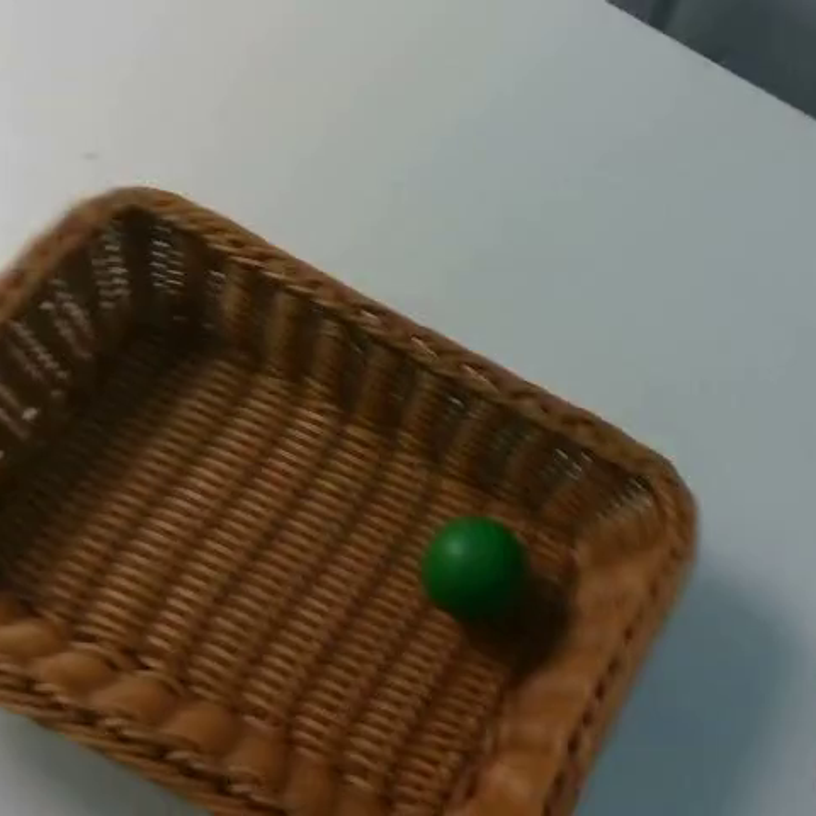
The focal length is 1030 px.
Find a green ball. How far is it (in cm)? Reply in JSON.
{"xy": [473, 561], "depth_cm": 41.7}
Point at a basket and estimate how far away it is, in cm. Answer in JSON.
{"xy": [225, 451], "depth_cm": 45.3}
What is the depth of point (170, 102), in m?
0.527
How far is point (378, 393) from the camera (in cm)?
45.2
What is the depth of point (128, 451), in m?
0.446
